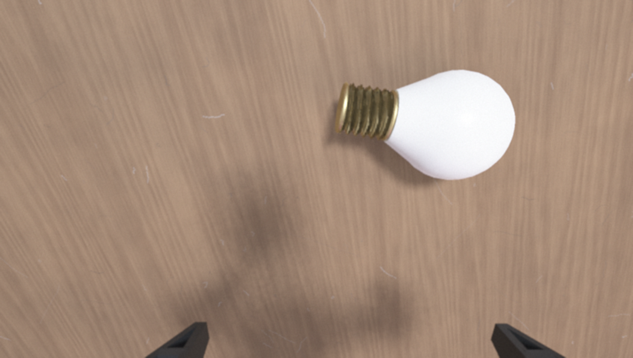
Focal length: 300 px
measured depth of the surface at column 537, row 54 ... 16.8 cm
front-most of the surface at column 481, row 215, the surface at column 224, row 46 ... the surface at column 224, row 46
the bulb at column 434, row 121 distance from lens ... 13.3 cm
the surface at column 438, row 24 depth ... 16.3 cm
